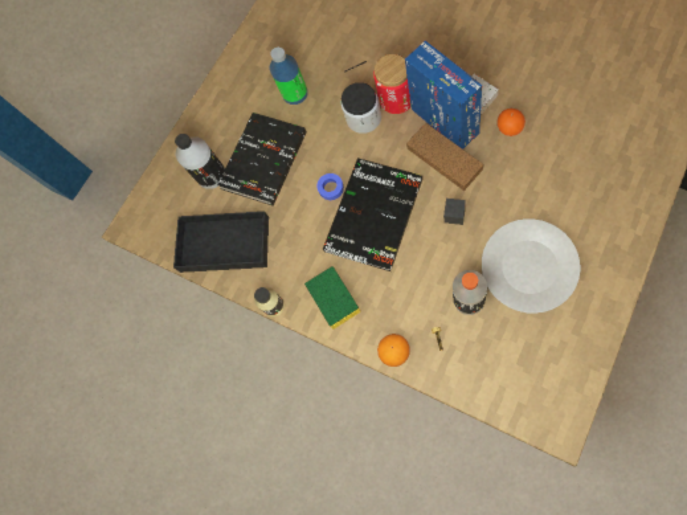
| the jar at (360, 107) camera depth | 1.46 metres. |
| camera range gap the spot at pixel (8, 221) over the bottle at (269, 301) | 1.31 metres. |
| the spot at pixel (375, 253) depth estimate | 1.45 metres. |
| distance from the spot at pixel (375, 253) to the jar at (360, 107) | 0.32 metres. |
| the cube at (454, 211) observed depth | 1.42 metres. |
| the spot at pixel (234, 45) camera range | 1.68 metres. |
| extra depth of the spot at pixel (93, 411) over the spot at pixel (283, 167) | 0.89 metres. |
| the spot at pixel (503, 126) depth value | 1.45 metres. |
